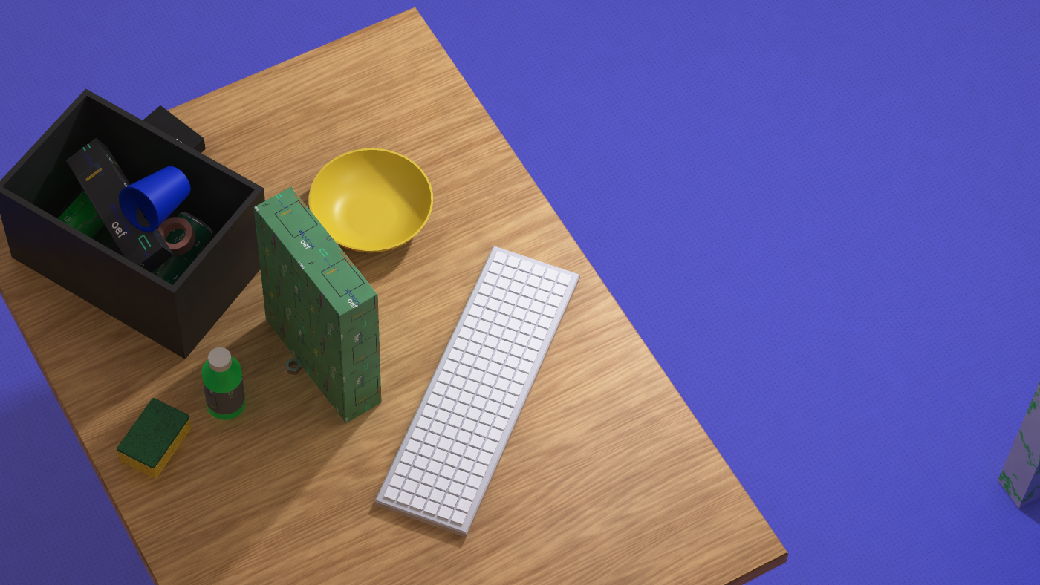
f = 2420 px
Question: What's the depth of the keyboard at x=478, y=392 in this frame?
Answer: Close to 327 centimetres.

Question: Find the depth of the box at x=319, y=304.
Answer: 307 centimetres or so.

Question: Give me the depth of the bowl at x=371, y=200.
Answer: About 344 centimetres.

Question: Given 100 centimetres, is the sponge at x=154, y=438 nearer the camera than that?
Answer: nope

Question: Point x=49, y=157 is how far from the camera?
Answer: That's 331 centimetres.

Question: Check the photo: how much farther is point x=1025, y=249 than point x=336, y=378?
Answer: It's 136 centimetres deeper.

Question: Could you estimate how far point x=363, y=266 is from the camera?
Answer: 339 centimetres from the camera.

